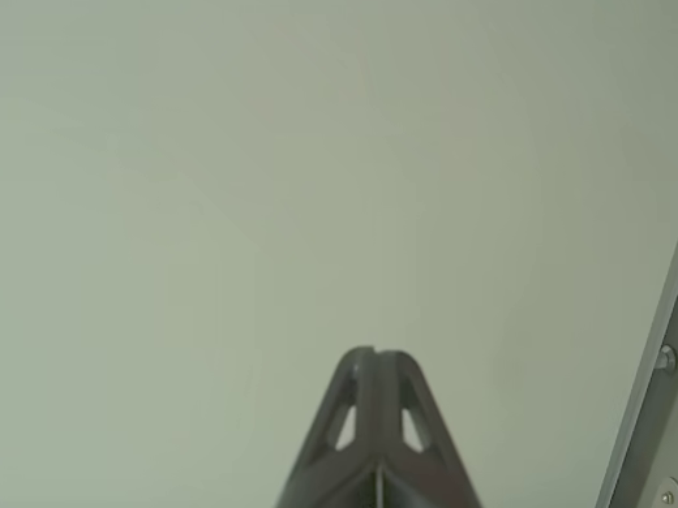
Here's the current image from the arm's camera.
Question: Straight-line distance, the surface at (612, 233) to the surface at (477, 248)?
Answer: Roughly 14.7 cm.

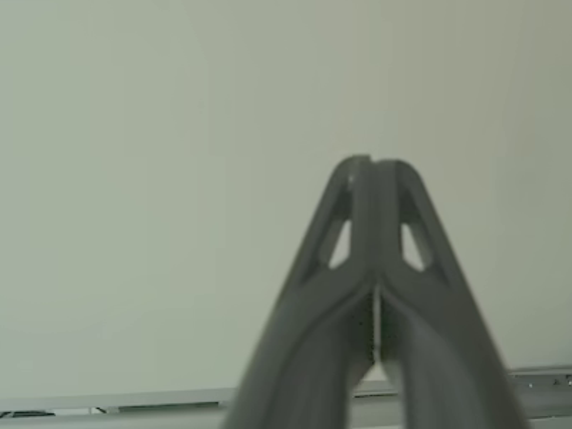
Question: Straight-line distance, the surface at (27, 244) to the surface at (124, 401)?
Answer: Roughly 26.7 cm.

